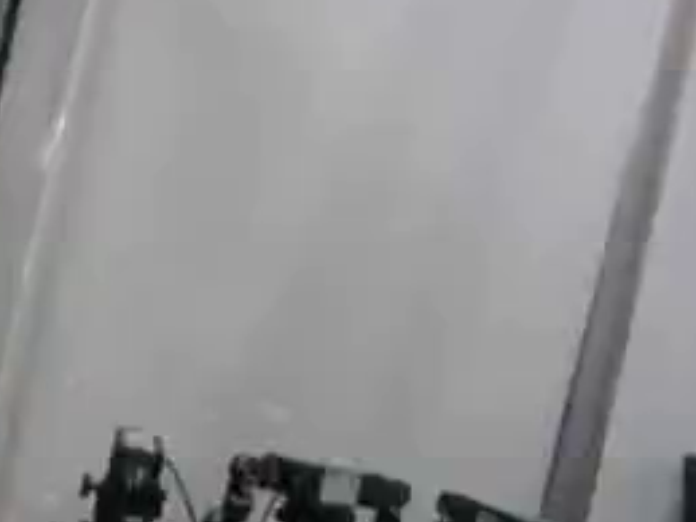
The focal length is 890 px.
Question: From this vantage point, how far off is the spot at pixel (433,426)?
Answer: 1714 mm.

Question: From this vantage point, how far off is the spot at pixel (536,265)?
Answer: 1778 mm.

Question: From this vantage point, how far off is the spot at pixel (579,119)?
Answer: 1811 mm.

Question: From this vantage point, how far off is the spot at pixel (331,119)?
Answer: 1688 mm.

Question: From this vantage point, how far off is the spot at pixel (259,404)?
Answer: 1613 mm.

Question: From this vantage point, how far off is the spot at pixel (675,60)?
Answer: 1857 mm.

